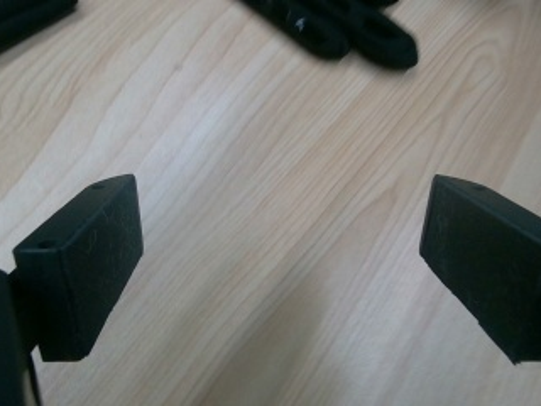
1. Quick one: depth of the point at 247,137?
163 millimetres
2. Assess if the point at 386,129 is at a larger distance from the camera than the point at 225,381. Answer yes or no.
yes
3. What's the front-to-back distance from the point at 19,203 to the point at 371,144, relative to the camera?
33 millimetres
